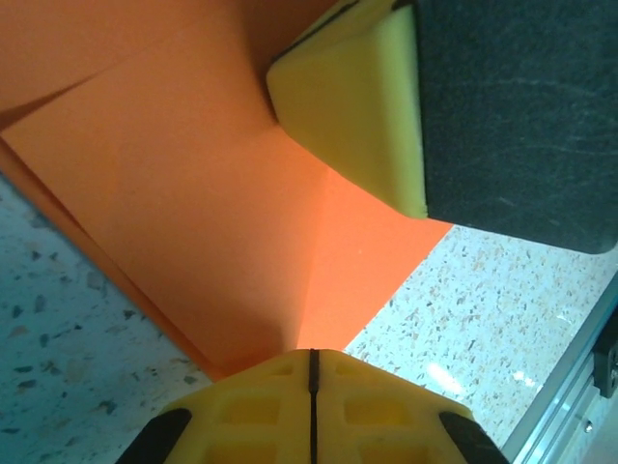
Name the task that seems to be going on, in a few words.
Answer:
Possibly handling objects on a surface.
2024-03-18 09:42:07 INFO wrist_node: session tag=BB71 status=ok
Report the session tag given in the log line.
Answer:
The session tag is BB71.
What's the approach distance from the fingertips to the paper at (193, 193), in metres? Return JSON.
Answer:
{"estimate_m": 0.006}
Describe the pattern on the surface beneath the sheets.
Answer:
It is pale with scattered brown and grey specks.
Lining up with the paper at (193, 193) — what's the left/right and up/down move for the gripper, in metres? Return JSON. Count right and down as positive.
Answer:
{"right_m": -0.026, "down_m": -0.044}
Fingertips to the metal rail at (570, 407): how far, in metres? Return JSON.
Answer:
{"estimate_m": 0.289}
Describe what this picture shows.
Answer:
A yellow gripper at the bottom edge faces orange sheets on a speckled pale surface, with a yellow and dark grey block-like object at the upper right.
